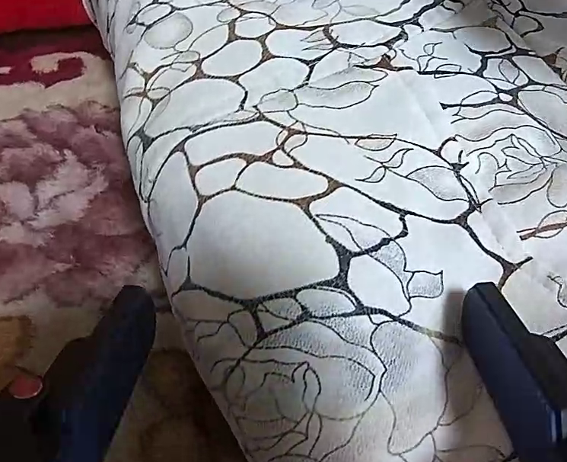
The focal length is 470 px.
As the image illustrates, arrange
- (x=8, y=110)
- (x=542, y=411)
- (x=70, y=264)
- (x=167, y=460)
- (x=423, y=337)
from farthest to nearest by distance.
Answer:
(x=8, y=110)
(x=70, y=264)
(x=167, y=460)
(x=423, y=337)
(x=542, y=411)

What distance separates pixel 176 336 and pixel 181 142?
2.65 inches

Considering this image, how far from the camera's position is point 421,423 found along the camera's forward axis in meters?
0.10

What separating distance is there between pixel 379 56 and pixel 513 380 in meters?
0.12

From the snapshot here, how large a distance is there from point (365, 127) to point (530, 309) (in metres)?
0.07

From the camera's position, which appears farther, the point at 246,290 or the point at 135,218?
the point at 135,218

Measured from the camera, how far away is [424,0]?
18.0 centimetres

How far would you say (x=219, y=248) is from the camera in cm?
12.2

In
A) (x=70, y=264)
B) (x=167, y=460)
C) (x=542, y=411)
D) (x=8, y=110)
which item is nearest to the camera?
(x=542, y=411)

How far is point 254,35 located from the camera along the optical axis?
164 mm

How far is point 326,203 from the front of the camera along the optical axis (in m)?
0.12

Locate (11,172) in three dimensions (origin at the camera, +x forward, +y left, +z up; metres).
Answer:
(0.190, 0.126, 0.023)

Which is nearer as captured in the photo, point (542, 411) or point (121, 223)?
point (542, 411)

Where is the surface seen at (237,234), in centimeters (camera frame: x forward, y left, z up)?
(12.1, 1.2, -0.1)

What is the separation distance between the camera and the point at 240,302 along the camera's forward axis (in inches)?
4.59

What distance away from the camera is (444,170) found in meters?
0.13

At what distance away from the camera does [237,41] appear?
16.2 cm

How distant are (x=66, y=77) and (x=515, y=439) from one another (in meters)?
0.27

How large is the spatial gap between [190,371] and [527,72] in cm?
17.4

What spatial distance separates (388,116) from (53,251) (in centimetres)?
13.6

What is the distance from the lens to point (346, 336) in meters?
0.11

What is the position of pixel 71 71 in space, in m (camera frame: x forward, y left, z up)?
(0.245, 0.127, 0.090)
